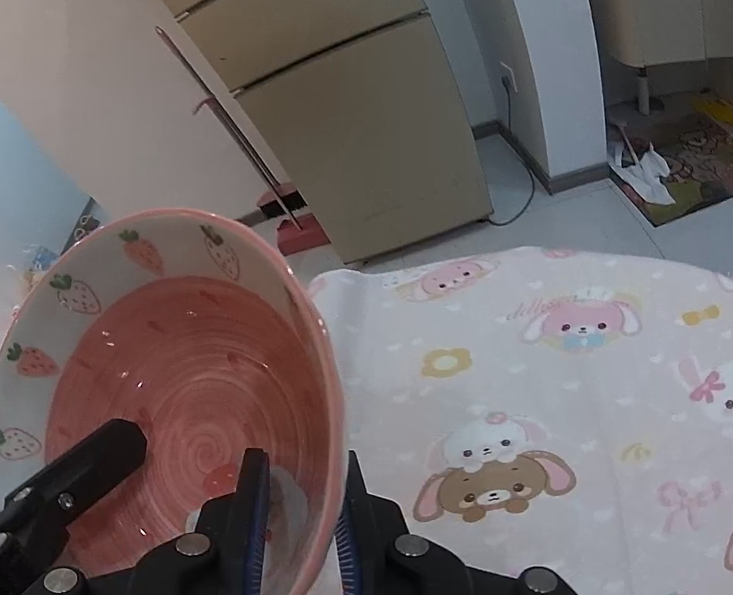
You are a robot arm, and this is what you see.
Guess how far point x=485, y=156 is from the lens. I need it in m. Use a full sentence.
From where the picture was taken, point x=485, y=156 is about 1.597 m away.

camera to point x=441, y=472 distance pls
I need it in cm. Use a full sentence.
In this image, the depth of point x=441, y=472 is roughly 24.5 cm.

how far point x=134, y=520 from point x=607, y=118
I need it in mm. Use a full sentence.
The distance from point x=134, y=520 to point x=607, y=118 is 1945 mm.

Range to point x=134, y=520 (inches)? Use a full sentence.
From the viewpoint of this photo, point x=134, y=520 is 4.6 in away.

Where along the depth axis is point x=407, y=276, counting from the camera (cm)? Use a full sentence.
In this image, the depth of point x=407, y=276 is roughly 35.7 cm.

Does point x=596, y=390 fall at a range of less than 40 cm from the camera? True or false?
True

